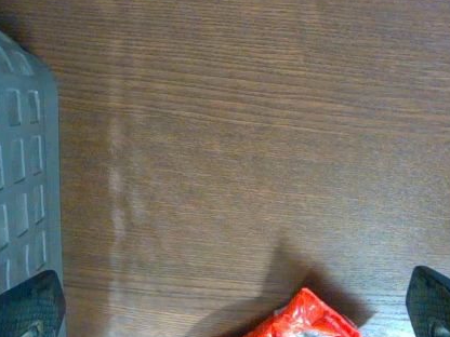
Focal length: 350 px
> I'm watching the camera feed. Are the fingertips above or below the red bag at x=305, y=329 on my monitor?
Above
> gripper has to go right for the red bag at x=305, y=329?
Yes
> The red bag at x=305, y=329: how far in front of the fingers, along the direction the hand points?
0.12 meters
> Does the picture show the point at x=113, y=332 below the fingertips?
Yes
